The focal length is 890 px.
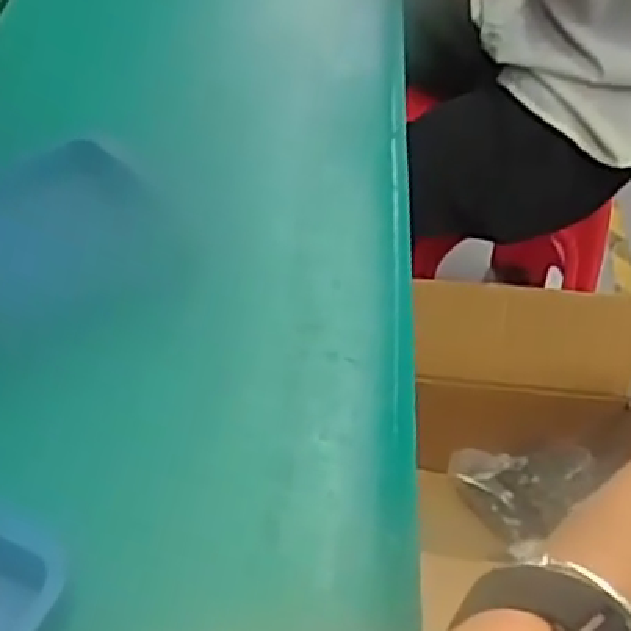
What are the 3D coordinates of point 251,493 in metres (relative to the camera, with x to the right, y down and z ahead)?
(-0.028, 0.078, 0.382)

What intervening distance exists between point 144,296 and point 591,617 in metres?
0.279

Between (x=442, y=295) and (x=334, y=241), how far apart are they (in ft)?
2.102

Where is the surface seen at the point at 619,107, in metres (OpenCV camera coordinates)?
(0.314, -0.215, 0.995)

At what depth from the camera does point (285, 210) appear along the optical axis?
0.528m

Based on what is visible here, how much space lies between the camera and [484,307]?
1.120m

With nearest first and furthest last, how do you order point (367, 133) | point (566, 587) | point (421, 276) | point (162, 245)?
1. point (566, 587)
2. point (162, 245)
3. point (367, 133)
4. point (421, 276)

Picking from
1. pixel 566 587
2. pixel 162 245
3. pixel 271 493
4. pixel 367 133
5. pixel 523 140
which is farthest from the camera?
pixel 523 140

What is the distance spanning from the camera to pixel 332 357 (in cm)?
43.1

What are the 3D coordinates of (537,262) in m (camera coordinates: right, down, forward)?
(0.358, -0.084, 1.522)

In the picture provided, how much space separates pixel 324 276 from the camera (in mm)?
477

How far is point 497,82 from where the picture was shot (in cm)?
107.0

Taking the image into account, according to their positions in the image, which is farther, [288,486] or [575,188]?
[575,188]

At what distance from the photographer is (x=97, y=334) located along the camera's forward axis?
45.3 centimetres

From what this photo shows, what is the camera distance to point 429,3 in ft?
3.642

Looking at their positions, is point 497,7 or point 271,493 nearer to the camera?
point 271,493

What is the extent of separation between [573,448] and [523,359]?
0.151m

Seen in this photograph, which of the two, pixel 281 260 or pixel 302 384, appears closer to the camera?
pixel 302 384

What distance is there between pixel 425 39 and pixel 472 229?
222 millimetres

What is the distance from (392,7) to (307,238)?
26.3 centimetres

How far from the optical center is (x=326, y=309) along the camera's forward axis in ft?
1.492

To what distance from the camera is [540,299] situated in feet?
3.636
